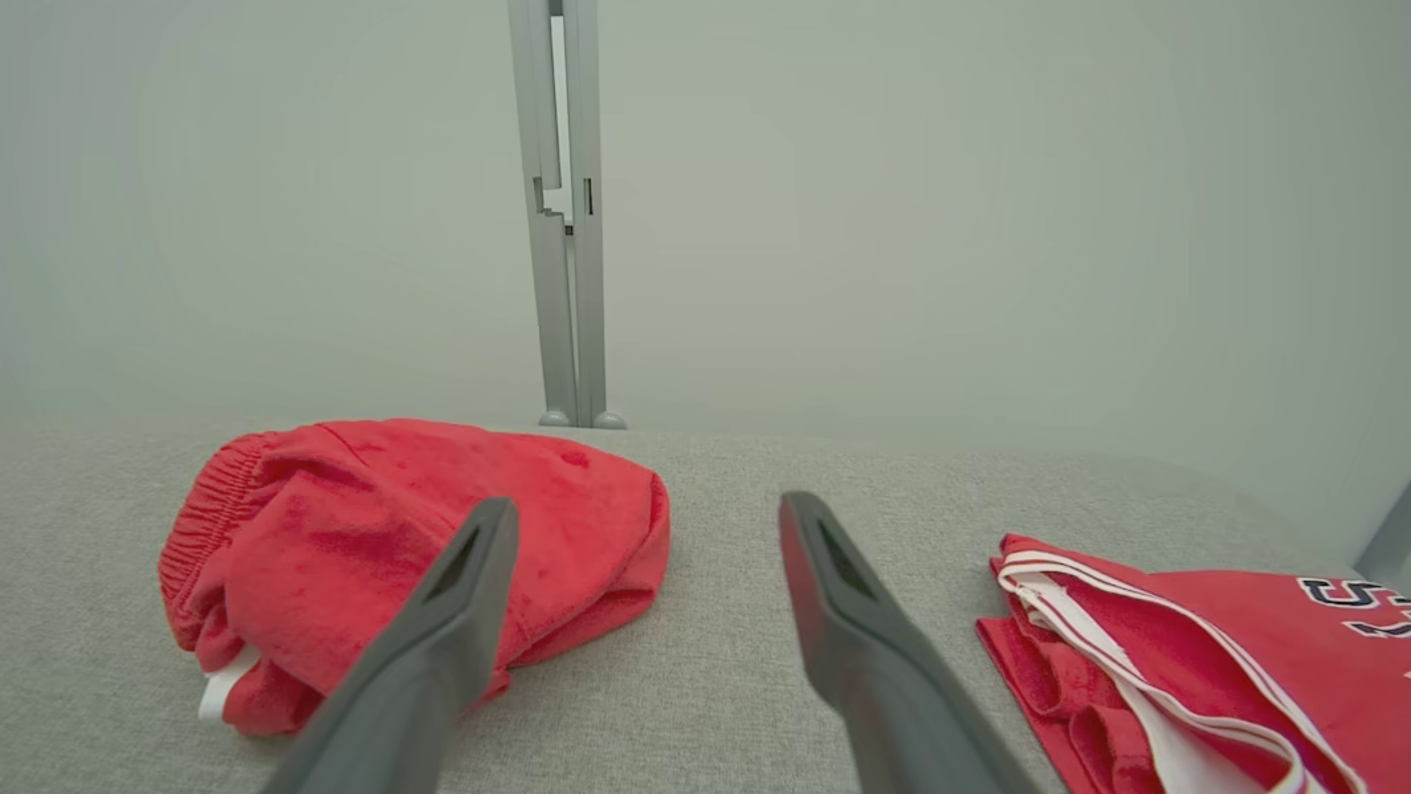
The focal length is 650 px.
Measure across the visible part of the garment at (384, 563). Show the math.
Actual span ≈ 19.9 cm
Opposite edges: (165, 601), (668, 514)
Span in pixels = sqrt((668 - 165)^2 + (601 - 514)^2) = 510 px
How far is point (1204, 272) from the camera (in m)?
0.623
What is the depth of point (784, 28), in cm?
57.8
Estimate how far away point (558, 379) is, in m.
0.781
